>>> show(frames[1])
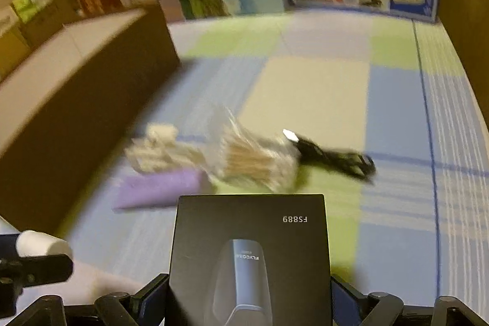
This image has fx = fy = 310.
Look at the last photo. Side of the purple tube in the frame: left.
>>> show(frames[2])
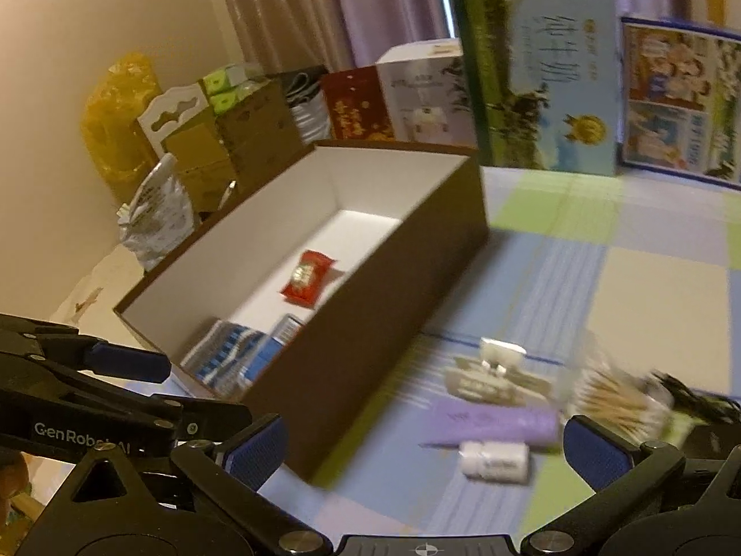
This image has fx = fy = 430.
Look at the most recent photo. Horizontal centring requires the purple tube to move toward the left.
